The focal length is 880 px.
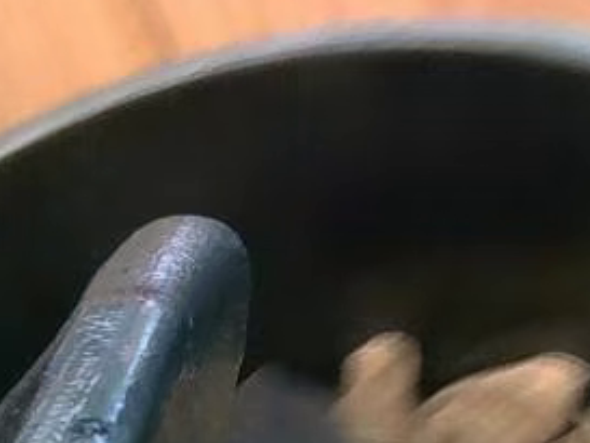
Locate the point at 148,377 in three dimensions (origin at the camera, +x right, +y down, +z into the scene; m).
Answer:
(-0.011, 0.012, 0.068)

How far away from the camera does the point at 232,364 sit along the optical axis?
0.09 metres

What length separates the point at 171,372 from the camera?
7.1 cm

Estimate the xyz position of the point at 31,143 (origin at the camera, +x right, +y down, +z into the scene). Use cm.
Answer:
(-6.3, -1.9, 21.8)

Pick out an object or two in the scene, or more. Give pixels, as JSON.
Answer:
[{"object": "round black basket", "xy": [424, 74]}]

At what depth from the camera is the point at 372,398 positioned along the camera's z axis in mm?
300

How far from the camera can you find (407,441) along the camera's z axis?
297mm

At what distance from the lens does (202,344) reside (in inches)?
3.09

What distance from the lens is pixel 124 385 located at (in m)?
0.07

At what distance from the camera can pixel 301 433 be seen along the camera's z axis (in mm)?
292

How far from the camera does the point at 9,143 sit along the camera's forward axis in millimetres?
219
